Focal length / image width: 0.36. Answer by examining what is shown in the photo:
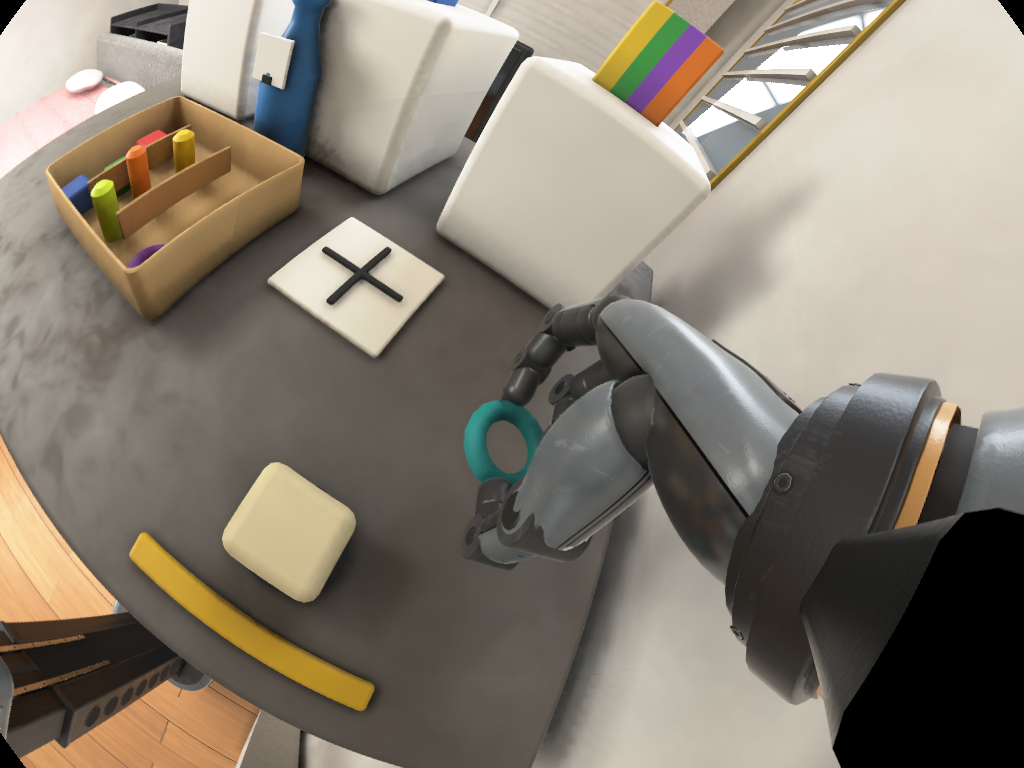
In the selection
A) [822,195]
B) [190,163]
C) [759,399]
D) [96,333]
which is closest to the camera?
[759,399]

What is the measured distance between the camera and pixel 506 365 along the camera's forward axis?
0.928 feet

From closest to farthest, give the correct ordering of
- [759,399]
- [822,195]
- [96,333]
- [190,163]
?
[759,399] < [96,333] < [190,163] < [822,195]

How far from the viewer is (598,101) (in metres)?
0.190

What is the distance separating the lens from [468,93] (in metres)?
0.288

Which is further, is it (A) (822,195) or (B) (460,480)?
(A) (822,195)

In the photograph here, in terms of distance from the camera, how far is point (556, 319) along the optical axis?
0.547 feet

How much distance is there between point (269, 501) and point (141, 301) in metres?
0.157

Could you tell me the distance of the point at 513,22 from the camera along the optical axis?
132.8cm

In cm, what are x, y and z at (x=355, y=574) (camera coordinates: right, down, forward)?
(-8.3, 10.0, 16.7)

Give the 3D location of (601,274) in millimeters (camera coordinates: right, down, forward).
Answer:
(72, -88, 286)

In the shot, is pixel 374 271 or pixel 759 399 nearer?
pixel 759 399

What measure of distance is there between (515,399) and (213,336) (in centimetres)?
19.3

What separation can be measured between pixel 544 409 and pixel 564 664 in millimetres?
184

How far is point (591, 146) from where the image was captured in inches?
8.42

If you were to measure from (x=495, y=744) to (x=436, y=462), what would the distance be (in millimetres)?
183

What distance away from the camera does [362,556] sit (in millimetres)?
174

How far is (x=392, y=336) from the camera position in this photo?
0.242 metres

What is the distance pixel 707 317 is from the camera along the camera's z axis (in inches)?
14.40

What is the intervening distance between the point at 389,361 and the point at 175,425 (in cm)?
14.5

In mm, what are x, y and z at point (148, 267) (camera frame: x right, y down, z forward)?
(-205, -66, 132)

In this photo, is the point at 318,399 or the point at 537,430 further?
the point at 318,399

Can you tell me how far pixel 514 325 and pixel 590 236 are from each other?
0.314 ft
